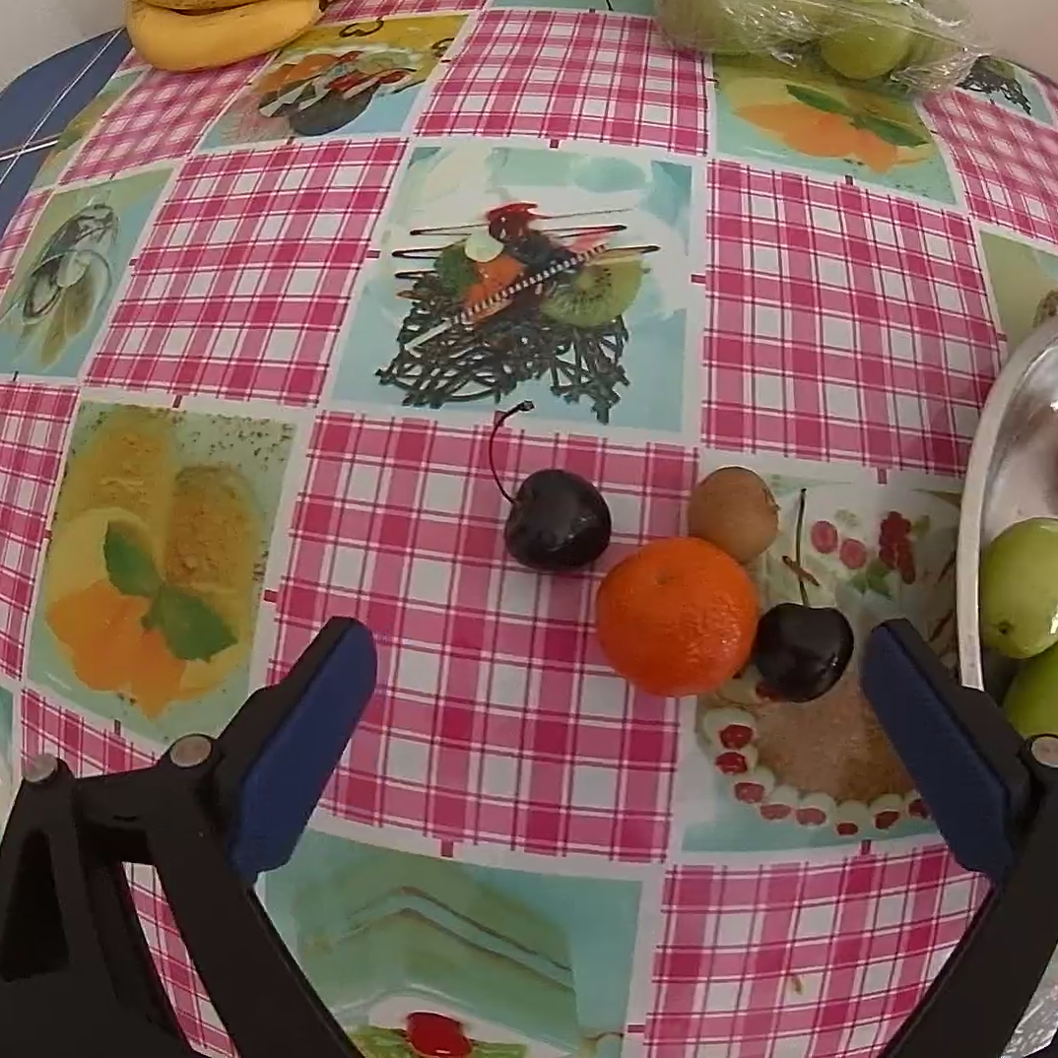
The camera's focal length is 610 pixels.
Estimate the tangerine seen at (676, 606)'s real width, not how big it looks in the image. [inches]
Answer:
1.5 inches
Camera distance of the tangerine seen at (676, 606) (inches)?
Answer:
5.4 inches
